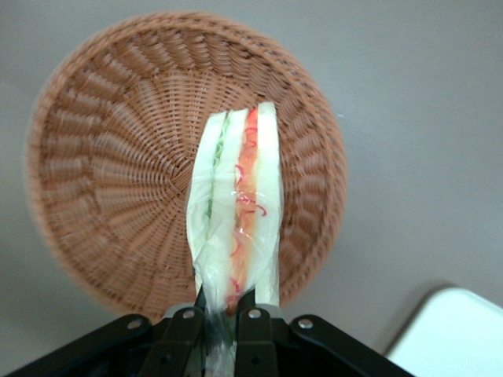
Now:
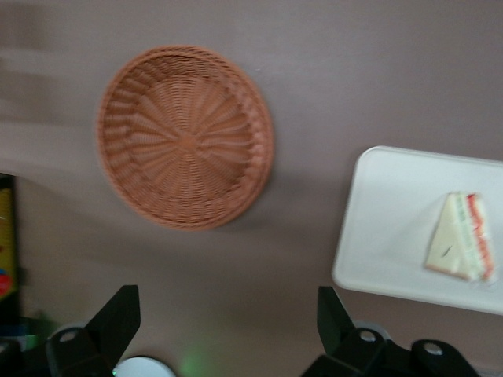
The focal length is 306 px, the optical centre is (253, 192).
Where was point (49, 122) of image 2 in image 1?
out of view
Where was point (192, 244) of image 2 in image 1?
hidden
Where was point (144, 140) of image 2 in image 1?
[119, 150]
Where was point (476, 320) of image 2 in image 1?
out of view
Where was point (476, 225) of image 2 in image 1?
out of view
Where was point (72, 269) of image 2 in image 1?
out of view
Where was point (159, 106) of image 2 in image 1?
[165, 108]
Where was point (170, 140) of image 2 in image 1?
[161, 166]
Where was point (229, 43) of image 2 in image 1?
[314, 59]
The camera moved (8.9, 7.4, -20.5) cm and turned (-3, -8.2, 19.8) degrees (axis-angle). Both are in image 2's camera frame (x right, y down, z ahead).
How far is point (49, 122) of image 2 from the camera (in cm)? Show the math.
In image 1: out of view, so can't triangulate
Estimated depth ≈ 55.9 cm
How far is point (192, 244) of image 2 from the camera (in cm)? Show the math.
In image 1: hidden, so can't triangulate
Estimated depth ≈ 59.0 cm
